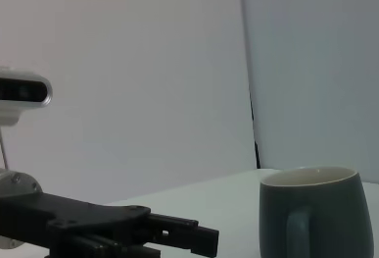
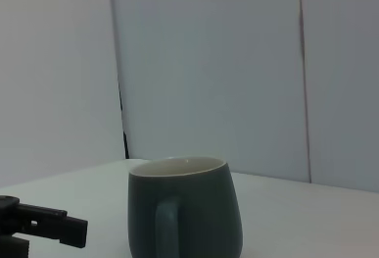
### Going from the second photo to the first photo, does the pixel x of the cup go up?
yes

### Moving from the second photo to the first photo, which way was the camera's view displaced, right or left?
left

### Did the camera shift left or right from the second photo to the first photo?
left

